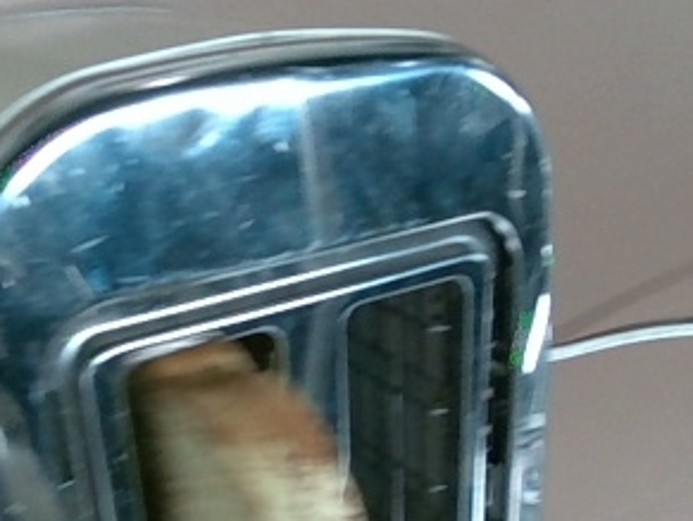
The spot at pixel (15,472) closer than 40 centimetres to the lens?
yes
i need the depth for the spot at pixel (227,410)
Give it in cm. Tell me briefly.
18.5 centimetres, roughly.
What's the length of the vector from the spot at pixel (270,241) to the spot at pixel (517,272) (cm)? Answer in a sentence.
I'd say 7.3 centimetres.
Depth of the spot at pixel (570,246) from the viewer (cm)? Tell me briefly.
Roughly 50.4 centimetres from the viewpoint.
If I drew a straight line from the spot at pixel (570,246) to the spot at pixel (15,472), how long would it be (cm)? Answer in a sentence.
That's roughly 38.6 centimetres.
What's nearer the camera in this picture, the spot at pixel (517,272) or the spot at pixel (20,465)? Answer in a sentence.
The spot at pixel (20,465) is the nearer one.
